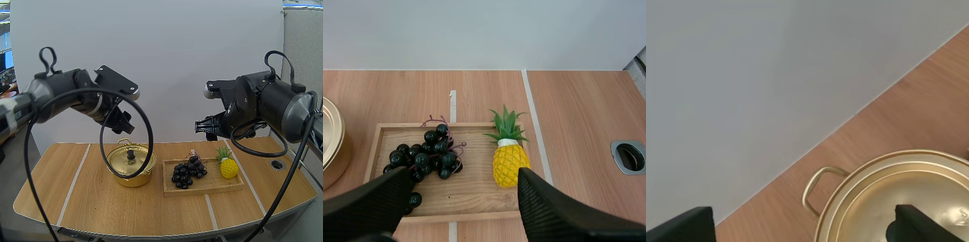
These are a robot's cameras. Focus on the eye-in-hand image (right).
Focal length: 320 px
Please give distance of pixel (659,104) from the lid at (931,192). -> Close to 0.253 m.
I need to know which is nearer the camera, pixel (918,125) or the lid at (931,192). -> The nearer one is the lid at (931,192).
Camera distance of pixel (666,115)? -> Depth: 0.312 m.
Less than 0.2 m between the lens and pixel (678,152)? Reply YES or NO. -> NO
